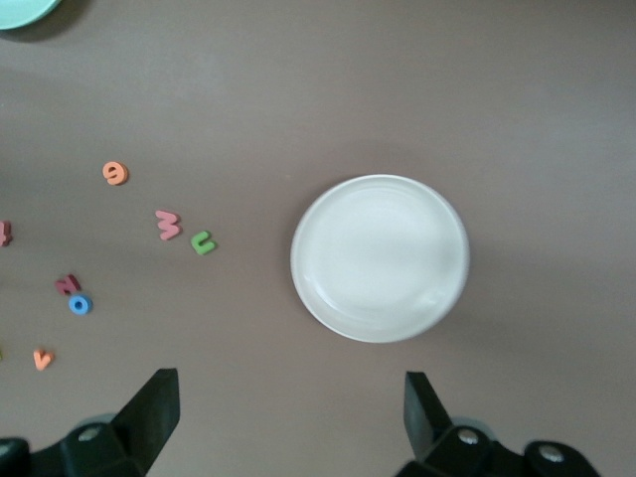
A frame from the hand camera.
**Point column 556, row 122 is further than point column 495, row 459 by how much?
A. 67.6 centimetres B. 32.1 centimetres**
B

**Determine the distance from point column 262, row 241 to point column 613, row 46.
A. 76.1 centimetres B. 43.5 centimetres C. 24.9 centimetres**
B

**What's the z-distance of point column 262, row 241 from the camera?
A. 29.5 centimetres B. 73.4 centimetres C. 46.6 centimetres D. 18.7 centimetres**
C

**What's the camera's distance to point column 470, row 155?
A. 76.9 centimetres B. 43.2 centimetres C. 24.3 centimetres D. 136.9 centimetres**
B

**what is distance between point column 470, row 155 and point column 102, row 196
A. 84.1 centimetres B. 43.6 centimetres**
B

